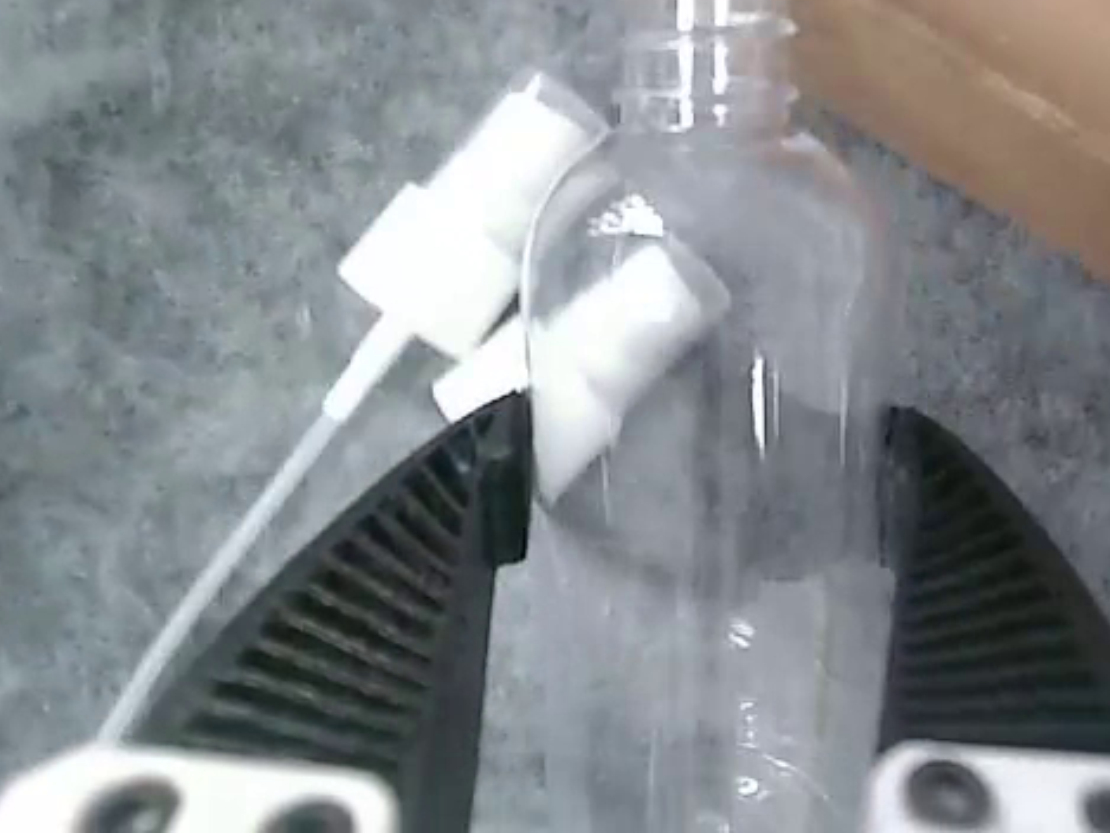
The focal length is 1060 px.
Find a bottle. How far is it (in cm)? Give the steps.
Location: (701, 275)
Opposite edges: (534, 415), (879, 406)
Apparent size = √((879 − 534)² + (415 − 406)²) = 345 px
Physical size ≈ 4.3 cm
Depth = focal length × physical size ÷ apparent size = 1060 × 4.3 ÷ 345 = 13.2 cm
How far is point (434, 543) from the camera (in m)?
0.106
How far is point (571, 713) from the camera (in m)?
0.143
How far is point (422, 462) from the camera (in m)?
0.116
